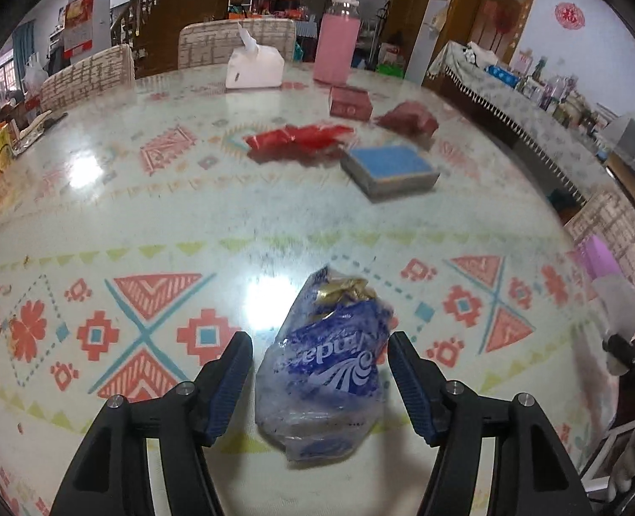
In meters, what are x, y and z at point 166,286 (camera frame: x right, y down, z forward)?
(-0.095, 0.017, 0.142)

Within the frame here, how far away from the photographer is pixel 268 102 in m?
0.32

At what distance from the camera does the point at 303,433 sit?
0.09 metres

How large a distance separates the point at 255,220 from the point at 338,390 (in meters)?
0.13

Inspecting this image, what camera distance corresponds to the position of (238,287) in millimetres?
150

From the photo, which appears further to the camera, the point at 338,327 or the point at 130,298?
the point at 130,298

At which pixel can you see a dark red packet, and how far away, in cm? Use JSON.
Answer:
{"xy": [407, 121], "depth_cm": 29.4}

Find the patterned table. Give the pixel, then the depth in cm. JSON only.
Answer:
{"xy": [154, 224], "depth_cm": 16.8}

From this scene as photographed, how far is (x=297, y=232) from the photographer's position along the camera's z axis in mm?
181

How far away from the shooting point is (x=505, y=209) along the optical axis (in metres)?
0.26

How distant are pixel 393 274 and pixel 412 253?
0.03m

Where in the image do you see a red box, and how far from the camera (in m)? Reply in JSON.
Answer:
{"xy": [350, 102], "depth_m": 0.302}

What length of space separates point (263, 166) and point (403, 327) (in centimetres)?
17.8

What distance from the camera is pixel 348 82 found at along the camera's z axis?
0.45 meters

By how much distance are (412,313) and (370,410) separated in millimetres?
76

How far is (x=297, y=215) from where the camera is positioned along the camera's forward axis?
191 mm

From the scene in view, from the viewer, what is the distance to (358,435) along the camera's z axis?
9.4cm

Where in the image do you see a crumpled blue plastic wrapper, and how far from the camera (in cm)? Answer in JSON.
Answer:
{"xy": [327, 368], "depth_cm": 9.5}

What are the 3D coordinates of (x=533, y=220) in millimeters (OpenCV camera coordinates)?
(296, -55, 261)

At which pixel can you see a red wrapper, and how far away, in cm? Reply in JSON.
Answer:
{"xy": [297, 140], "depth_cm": 22.4}

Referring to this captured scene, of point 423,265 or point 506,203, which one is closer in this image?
point 423,265

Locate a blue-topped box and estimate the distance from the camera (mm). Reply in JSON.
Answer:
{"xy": [390, 169], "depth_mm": 216}

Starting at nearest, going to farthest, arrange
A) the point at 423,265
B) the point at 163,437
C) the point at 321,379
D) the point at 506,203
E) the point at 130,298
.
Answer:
the point at 163,437
the point at 321,379
the point at 130,298
the point at 423,265
the point at 506,203
